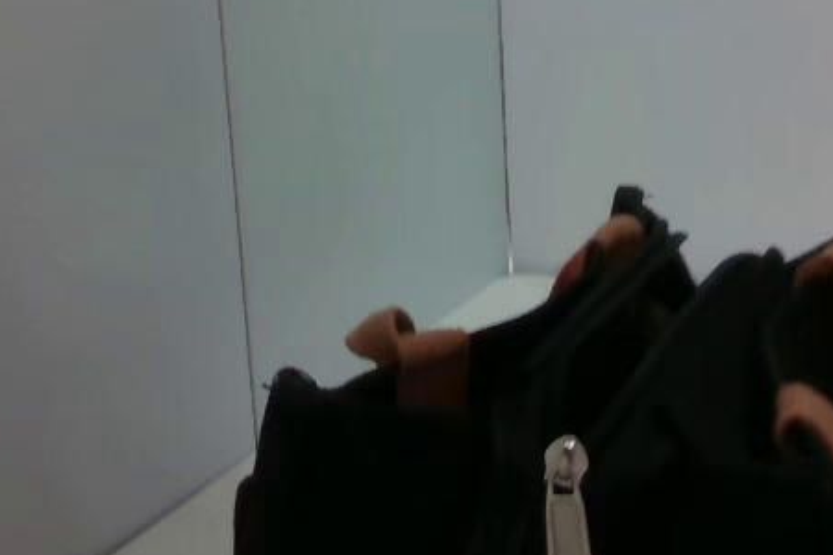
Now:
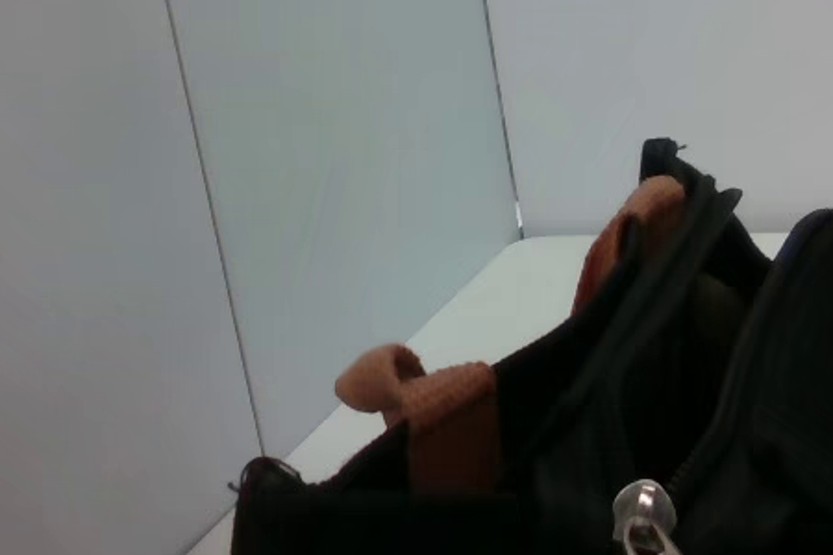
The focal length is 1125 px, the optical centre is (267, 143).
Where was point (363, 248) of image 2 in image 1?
[364, 259]
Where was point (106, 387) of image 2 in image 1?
[130, 341]
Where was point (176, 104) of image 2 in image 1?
[220, 106]
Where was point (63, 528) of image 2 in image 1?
[80, 455]
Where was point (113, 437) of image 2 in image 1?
[130, 385]
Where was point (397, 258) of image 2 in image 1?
[392, 272]
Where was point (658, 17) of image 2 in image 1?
[656, 87]
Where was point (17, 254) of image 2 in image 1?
[74, 213]
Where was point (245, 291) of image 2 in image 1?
[256, 278]
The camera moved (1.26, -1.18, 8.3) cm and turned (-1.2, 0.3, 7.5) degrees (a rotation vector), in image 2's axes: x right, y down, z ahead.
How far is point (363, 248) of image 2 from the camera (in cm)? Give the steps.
Same point in image 1: (364, 259)
Lens distortion: small
Corrected for the turn = (364, 259) rotated by (1.2, -0.3, -7.5) degrees = (371, 222)
Parallax in y = 222 - 248 = -26 px
Pixels from centre = 222 - 143 = 79 px
Depth = (focal length * move down - pixels from centre * move ahead) / parallax = (1125 * (-1.18) - 79 * 8.3) / (-26) = (-1327.5 - 655.7) / (-26) = -1983.2 / (-26) = 76.3 cm
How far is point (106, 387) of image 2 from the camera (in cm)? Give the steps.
Same point in image 1: (130, 341)
Lens distortion: small
Corrected for the turn = (130, 341) rotated by (1.2, -0.3, -7.5) degrees = (150, 333)
Parallax in y = 333 - 387 = -54 px
Pixels from centre = 333 - 143 = 190 px
Depth = (focal length * move down - pixels from centre * move ahead) / parallax = (1125 * (-1.18) - 190 * 8.3) / (-54) = (-1327.5 - 1577) / (-54) = -2904.5 / (-54) = 53.8 cm
